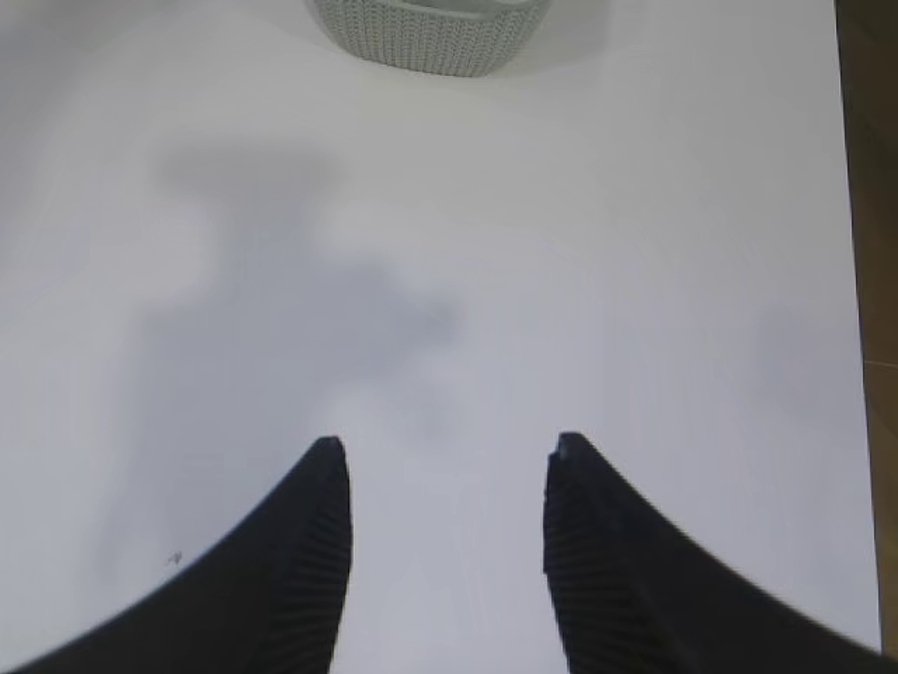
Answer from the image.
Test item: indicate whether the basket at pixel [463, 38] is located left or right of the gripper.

right

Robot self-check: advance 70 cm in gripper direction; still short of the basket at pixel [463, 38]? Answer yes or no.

No

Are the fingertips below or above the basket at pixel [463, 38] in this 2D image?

Below

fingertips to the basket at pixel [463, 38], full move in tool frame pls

1.7 cm to the right / 5.1 cm up / 32.3 cm forward

